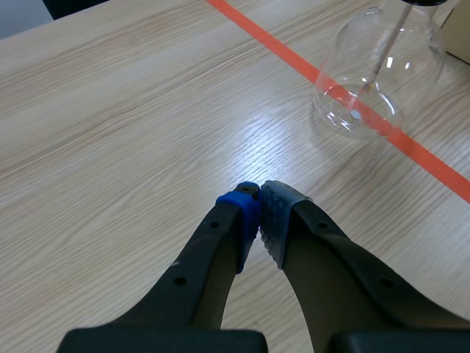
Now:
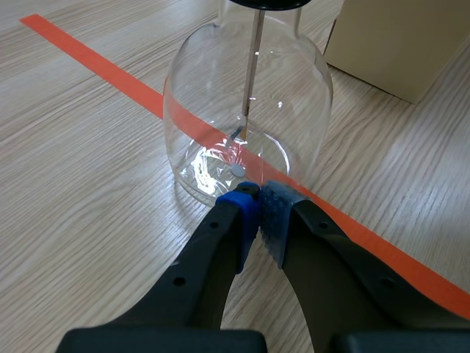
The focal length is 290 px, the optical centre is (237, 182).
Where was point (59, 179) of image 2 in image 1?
[236, 103]
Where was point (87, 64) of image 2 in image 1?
[247, 29]
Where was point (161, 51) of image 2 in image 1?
[300, 24]
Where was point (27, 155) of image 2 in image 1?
[215, 86]
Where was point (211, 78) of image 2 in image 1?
[369, 43]
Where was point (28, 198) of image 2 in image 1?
[219, 112]
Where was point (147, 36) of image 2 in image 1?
[289, 12]
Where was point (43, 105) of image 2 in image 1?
[221, 55]
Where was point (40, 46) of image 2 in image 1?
[213, 14]
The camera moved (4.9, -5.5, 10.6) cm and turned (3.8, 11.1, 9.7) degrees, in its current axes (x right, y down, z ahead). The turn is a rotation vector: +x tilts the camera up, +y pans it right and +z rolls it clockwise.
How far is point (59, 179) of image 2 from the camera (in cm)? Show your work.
Same point in image 1: (236, 103)
Lens distortion: small
Without the rotation = (236, 103) rotated by (-3.8, -11.1, -9.7) degrees = (168, 128)
Parallax in x = 168 − 59 = 109 px
Pixels from centre = 168 − 237 = -69 px
Depth = (focal length × move right − pixels from centre × move ahead) / parallax = (290 × 4.9 − (-69) × 10.6) / 109 = (1421 − (-731.4)) / 109 = 2152.4 / 109 = 19.7 cm
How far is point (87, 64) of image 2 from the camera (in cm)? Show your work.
Same point in image 1: (247, 29)
Lens distortion: small
Without the rotation = (247, 29) rotated by (-3.8, -11.1, -9.7) degrees = (167, 55)
Parallax in x = 167 − 87 = 80 px
Pixels from centre = 167 − 237 = -70 px
Depth = (focal length × move right − pixels from centre × move ahead) / parallax = (290 × 4.9 − (-70) × 10.6) / 80 = (1421 − (-742)) / 80 = 2163 / 80 = 27.0 cm
